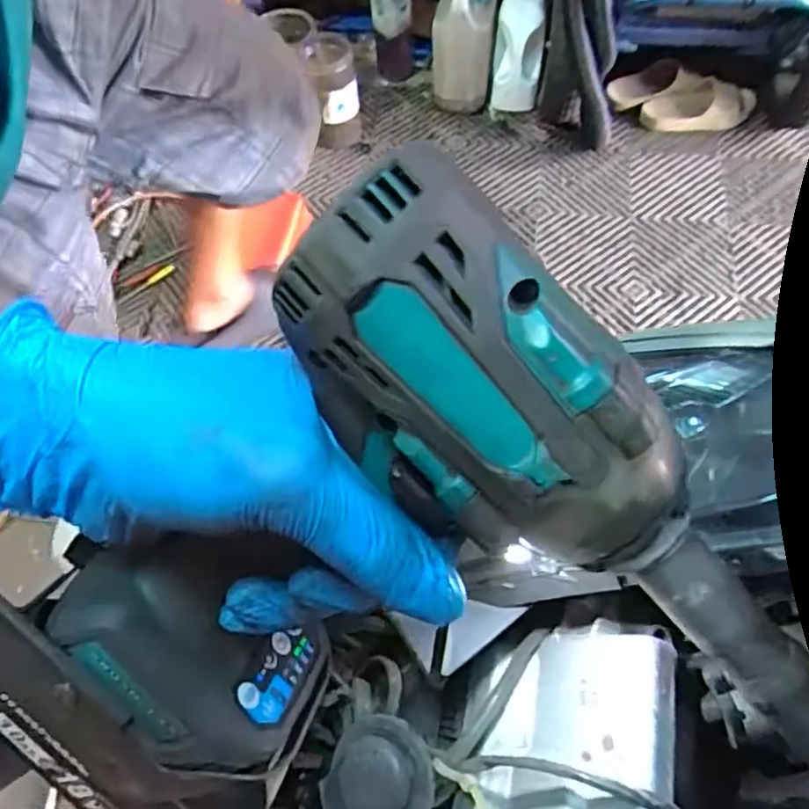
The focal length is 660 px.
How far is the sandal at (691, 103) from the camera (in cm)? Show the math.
Endpoints: (642, 105), (756, 102)
Actual size: about 26.6 cm
Size in the image = sqrt((756 - 642)^2 + (105 - 102)^2) = 114 px
Distance = focal length * actual size / size in the image = 660 * 26.6 / 114 = 154.0 cm
